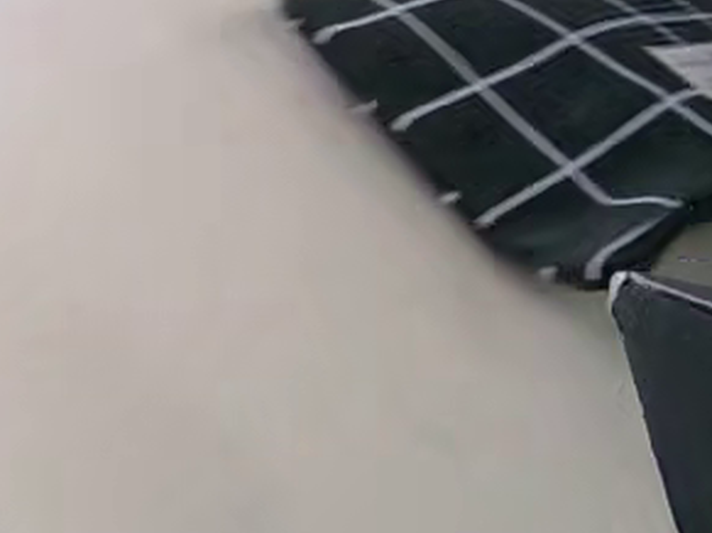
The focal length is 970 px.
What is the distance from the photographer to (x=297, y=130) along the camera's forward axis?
0.811 feet

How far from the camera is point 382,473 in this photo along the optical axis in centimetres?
19.1

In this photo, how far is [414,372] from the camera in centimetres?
21.2

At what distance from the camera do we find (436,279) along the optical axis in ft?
0.765

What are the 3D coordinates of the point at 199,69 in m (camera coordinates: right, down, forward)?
(-0.041, -0.051, 0.247)

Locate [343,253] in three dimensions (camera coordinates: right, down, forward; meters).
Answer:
(-0.003, -0.003, 0.226)

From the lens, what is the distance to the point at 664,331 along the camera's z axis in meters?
0.101

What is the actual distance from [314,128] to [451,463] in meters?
0.096

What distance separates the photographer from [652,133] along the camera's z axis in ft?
0.934

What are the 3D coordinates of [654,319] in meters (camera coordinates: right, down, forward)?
(0.030, 0.005, 0.103)

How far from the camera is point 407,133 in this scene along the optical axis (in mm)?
261

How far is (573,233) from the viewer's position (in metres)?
0.255

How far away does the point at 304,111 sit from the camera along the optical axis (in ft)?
0.832
